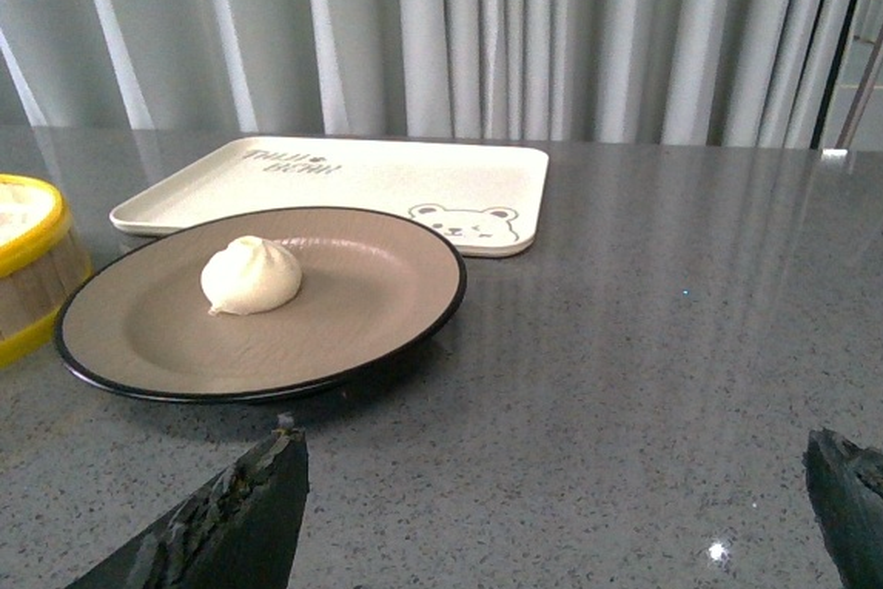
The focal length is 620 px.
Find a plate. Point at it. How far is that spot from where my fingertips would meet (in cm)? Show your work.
Where the fingertips would meet: at (541, 446), depth ≈ 10.0 cm
Plate: at (139, 332), depth ≈ 33.9 cm
Forward = object depth − fingertip depth = 33.9 − 10.0 = 23.9 cm
Right of the fingertips ≈ -20.5 cm
Down from the fingertips ≈ -0.9 cm
Straight-line distance = √(forward² + right² + down²) = √(23.9² + (-20.5)² + (-0.9)²) = 31.5 cm
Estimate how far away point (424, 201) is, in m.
0.599
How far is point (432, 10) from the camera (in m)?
0.716
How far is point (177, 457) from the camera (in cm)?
30.2
